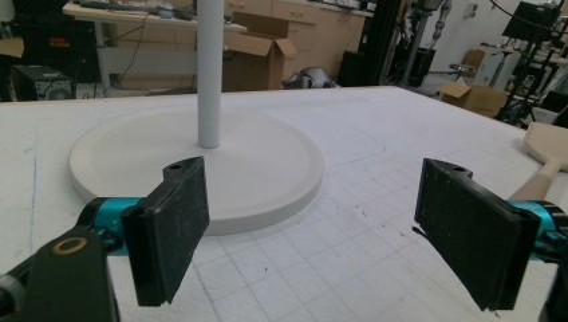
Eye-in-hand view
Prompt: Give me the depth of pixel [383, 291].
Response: 16.4 cm.

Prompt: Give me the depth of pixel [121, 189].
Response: 19.5 cm.

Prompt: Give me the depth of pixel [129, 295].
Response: 14.1 cm.

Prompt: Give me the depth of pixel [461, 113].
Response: 55.1 cm.

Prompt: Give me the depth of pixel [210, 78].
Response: 23.0 cm.

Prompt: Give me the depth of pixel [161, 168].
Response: 22.4 cm.

